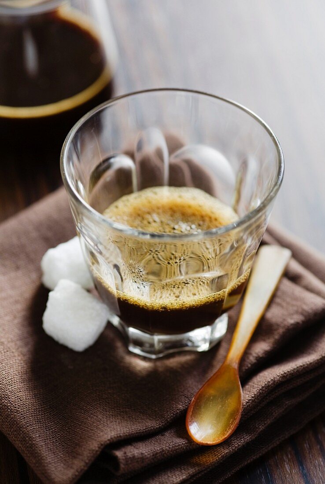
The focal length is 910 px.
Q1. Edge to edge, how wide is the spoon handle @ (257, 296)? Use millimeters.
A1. 9 mm

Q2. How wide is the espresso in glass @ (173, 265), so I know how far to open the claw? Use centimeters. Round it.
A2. 5 cm

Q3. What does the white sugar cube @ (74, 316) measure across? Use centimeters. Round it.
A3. 2 cm

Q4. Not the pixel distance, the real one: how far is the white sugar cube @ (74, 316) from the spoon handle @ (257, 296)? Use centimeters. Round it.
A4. 7 cm

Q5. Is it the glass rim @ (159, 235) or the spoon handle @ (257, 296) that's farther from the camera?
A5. The spoon handle

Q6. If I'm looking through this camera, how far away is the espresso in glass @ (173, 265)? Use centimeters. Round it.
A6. 30 cm

